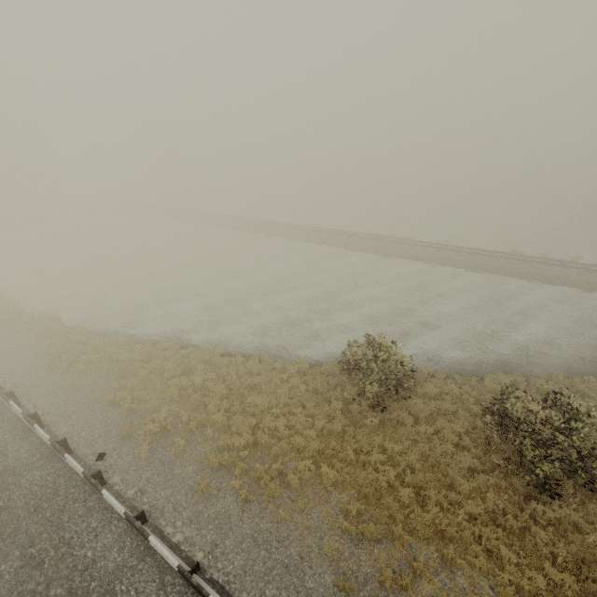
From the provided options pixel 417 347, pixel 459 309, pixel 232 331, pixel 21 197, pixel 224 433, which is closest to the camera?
pixel 224 433

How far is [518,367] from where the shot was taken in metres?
14.7

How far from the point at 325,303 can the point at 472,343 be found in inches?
369

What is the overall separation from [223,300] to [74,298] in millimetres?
11165

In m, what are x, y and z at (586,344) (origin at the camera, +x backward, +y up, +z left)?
(-16.52, -2.55, -15.92)

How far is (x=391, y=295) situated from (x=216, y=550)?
1892 cm

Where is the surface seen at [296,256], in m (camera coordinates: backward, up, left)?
(-31.86, 4.43, 0.25)

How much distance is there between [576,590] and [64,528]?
12579 mm

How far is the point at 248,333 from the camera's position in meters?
17.7

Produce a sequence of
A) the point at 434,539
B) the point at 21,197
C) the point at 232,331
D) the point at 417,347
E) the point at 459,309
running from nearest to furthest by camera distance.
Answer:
the point at 434,539, the point at 417,347, the point at 232,331, the point at 459,309, the point at 21,197

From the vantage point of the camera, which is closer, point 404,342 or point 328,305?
point 404,342

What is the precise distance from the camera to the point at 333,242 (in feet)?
113

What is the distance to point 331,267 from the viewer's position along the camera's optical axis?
2861 cm

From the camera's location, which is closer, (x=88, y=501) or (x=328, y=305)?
(x=88, y=501)

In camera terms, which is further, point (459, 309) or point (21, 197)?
point (21, 197)

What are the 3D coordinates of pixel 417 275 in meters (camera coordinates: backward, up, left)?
(-26.48, 2.03, -10.55)

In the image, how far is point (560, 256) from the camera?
31281mm

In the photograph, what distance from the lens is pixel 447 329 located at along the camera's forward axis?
18078 mm

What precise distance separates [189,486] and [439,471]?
7.95 m

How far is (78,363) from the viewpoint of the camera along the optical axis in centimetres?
1422
